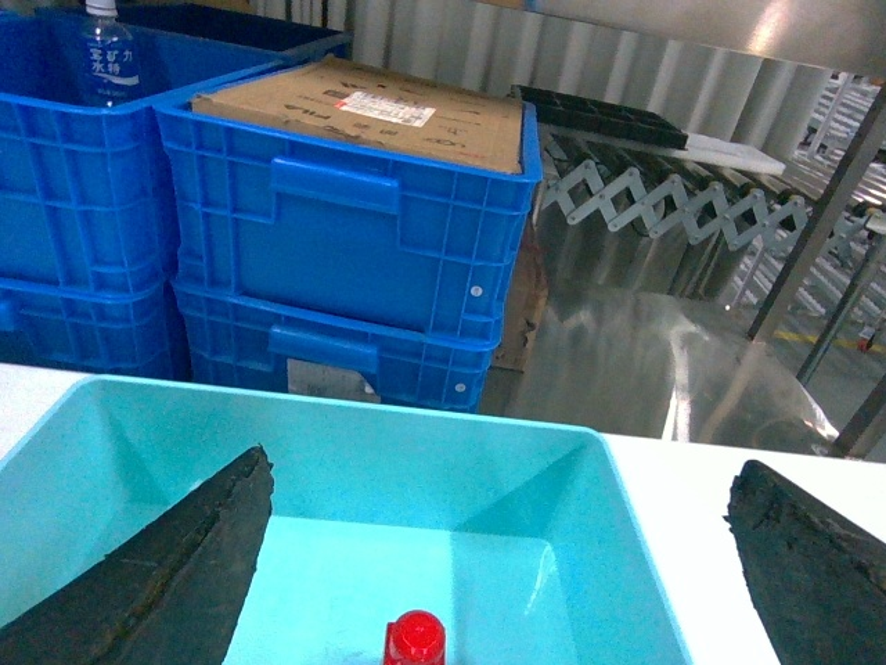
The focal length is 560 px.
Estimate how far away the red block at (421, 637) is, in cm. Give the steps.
Physical size: about 3.0 cm
Edges: (385, 637), (446, 637)
Apparent size = 446 - 385 = 61 px
Depth = focal length * physical size / apparent size = 560 * 3.0 / 61 = 27.5 cm
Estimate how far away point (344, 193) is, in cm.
43.9
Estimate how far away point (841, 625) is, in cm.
7.5
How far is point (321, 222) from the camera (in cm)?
46.8
